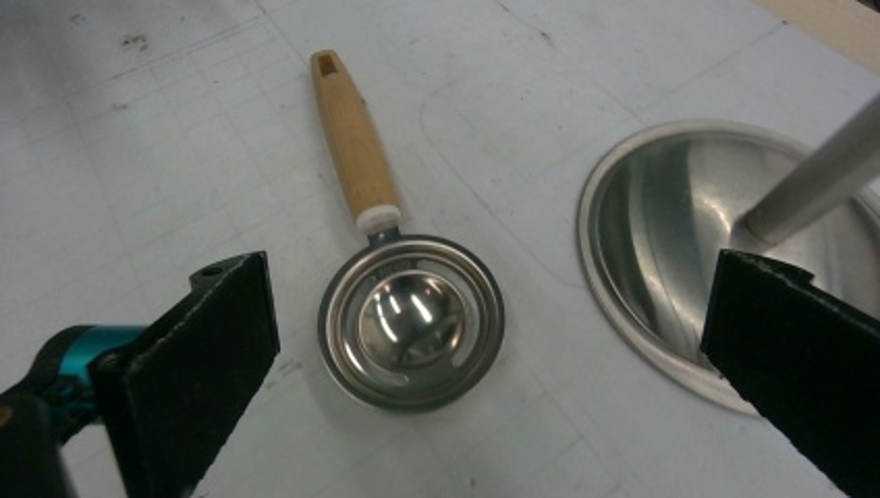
Q: The handle at pixel (349,131) less wide than 1 cm?
A: no
